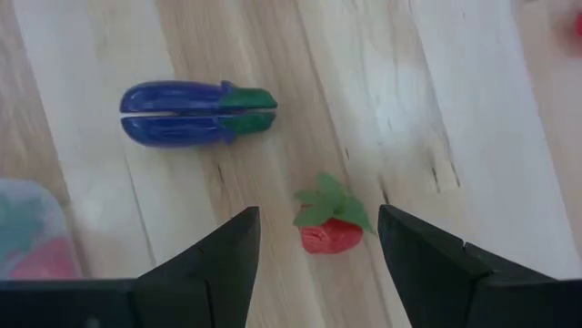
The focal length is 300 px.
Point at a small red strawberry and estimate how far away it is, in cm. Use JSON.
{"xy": [332, 230], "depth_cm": 12.6}
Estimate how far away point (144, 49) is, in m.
0.169
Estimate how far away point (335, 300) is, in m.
0.161
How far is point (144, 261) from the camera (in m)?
0.175
